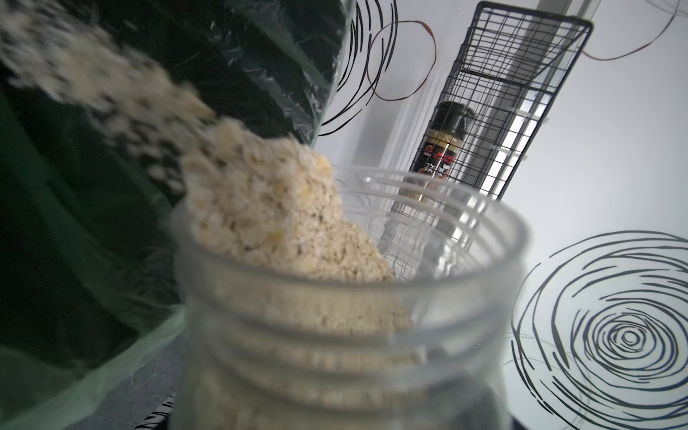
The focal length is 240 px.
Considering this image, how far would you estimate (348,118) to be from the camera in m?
0.457

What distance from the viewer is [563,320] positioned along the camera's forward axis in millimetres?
382

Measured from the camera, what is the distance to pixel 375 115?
1.448ft

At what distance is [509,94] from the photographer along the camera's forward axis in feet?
1.095

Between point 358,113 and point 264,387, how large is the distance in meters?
0.444

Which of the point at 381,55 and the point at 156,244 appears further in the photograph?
the point at 381,55

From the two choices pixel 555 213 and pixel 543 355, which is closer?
pixel 555 213

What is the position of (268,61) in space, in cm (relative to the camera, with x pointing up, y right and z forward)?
(7.0, -3.4, 11.9)

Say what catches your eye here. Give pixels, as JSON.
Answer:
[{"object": "jar", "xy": [350, 316]}]

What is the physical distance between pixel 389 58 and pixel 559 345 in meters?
0.526

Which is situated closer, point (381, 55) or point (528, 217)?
point (528, 217)

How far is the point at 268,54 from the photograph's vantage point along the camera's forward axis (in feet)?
0.388

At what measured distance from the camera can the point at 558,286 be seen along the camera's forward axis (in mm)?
379

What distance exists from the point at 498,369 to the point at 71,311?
1.703 ft

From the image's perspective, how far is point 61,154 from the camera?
8.9 cm

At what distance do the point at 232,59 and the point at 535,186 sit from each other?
440 millimetres

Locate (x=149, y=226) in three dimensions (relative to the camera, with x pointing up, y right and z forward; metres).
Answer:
(-0.004, -0.068, 0.087)

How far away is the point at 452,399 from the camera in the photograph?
0.051 metres
